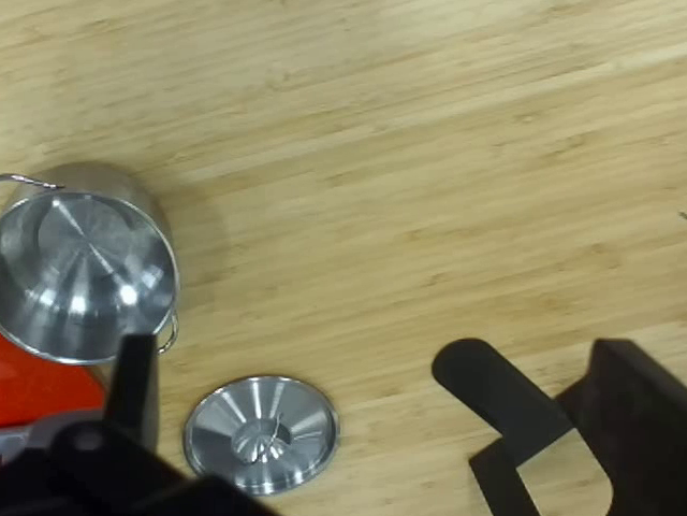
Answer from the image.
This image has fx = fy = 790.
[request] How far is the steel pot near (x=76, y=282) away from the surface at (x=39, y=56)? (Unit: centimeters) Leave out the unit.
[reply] 14.9
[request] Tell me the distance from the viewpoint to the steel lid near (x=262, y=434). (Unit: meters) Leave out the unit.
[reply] 0.611
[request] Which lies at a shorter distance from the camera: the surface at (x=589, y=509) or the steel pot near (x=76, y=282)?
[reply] steel pot near (x=76, y=282)
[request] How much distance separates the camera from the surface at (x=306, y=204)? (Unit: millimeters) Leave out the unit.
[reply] 527
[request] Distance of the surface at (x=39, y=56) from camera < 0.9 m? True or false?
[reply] True
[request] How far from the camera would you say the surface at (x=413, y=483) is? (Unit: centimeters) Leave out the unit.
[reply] 67.8
